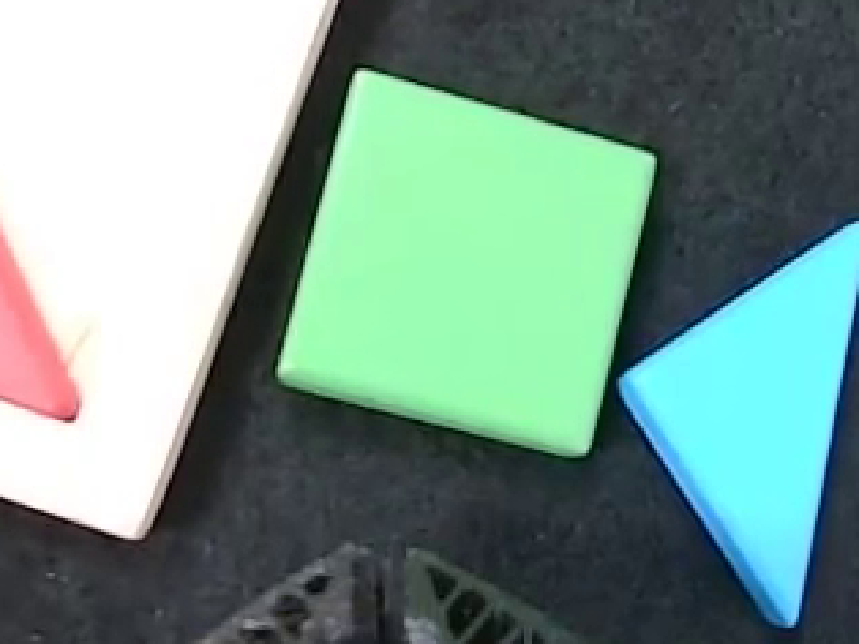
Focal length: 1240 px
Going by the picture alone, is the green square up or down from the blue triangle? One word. Up
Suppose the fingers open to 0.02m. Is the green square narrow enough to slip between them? No
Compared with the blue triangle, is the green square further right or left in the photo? Left
